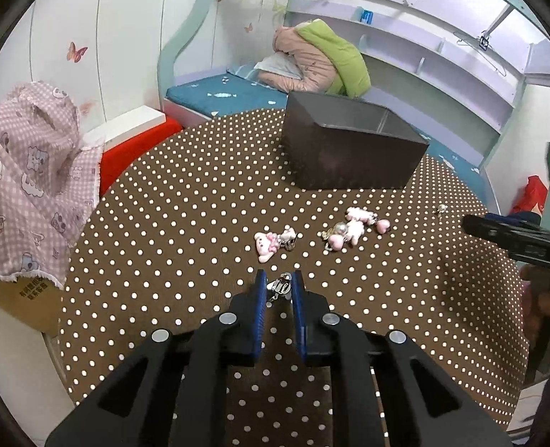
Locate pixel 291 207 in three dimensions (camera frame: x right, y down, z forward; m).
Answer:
(0.014, -0.014, 0.188)

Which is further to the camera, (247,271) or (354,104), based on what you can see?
(354,104)

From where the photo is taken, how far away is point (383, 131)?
0.836 feet

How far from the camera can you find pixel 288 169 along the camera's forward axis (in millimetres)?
223

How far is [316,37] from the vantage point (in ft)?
3.10

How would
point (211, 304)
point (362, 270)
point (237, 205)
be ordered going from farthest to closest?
1. point (237, 205)
2. point (362, 270)
3. point (211, 304)

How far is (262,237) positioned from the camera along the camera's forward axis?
6.19 inches

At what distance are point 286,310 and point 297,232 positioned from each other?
0.06 m

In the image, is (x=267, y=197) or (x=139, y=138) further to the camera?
(x=139, y=138)

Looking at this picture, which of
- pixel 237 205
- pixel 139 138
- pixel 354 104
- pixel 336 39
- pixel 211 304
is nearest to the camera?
pixel 211 304

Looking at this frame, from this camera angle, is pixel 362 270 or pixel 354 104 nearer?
pixel 362 270

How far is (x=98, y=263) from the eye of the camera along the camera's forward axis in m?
0.13

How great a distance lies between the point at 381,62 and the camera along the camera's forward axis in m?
1.14

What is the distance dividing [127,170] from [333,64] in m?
1.27

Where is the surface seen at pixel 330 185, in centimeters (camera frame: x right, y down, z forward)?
(5.3, -3.7, 20.6)

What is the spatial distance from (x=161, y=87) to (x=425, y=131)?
1.85 meters

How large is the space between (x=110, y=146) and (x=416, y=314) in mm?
1184

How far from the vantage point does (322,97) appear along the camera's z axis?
0.22m

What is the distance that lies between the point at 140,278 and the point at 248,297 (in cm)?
9.1

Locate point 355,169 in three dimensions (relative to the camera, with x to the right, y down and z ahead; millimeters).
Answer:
(76, -52, 196)

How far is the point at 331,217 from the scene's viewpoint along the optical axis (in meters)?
0.19

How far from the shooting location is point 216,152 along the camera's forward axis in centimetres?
22.8

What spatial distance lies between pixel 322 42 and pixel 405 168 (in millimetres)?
1274
